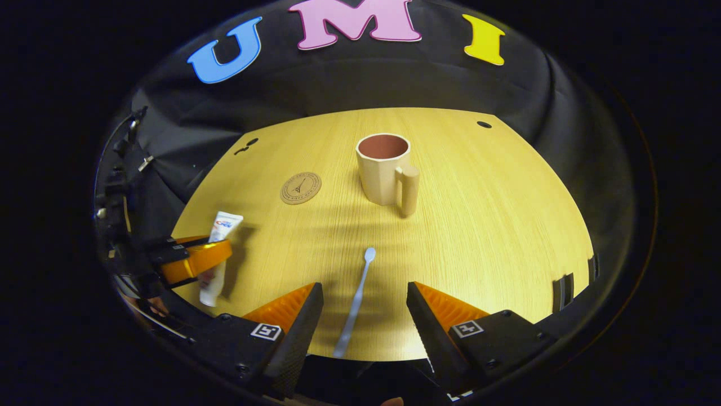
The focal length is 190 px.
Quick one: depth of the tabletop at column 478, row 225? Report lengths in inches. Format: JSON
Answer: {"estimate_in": 9.3}
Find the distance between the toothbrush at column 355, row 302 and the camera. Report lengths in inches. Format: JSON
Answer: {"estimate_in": 7.9}
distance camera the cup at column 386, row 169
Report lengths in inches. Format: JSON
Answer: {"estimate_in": 8.9}
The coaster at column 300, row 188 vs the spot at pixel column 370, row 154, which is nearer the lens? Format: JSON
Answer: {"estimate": "spot at pixel column 370, row 154"}
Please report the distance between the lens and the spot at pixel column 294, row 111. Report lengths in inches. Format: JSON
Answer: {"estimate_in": 21.7}
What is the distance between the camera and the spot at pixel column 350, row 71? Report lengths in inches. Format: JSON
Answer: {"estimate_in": 15.5}
